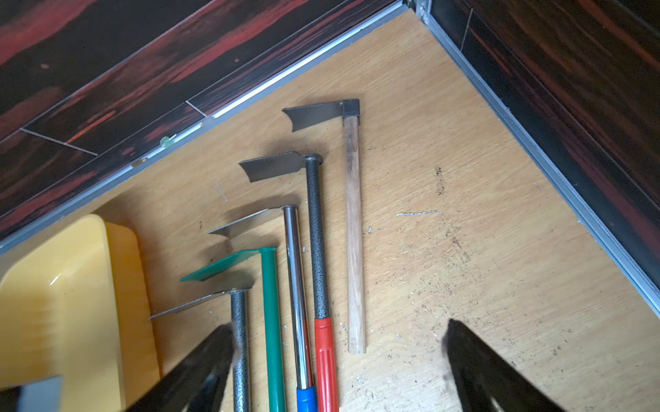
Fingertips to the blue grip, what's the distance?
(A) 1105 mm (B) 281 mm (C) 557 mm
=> (B)
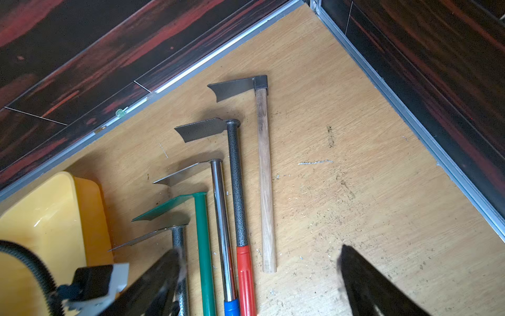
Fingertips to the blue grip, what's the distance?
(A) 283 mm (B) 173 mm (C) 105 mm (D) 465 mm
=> (A)
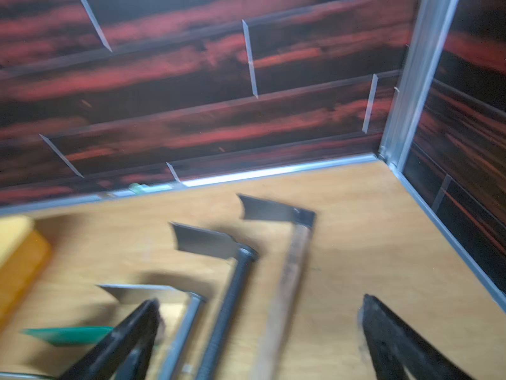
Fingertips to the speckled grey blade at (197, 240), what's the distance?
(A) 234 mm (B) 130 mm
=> (A)
